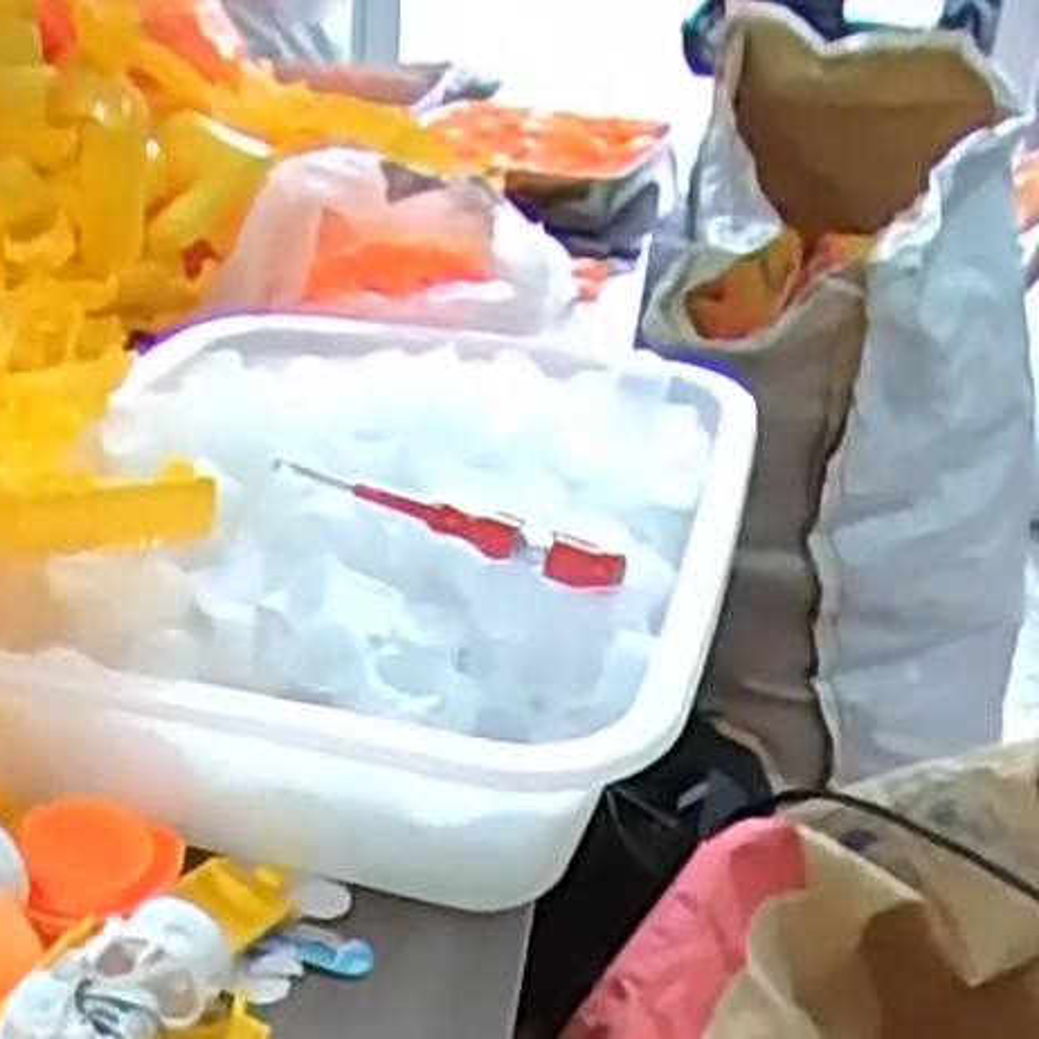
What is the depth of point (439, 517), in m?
0.590
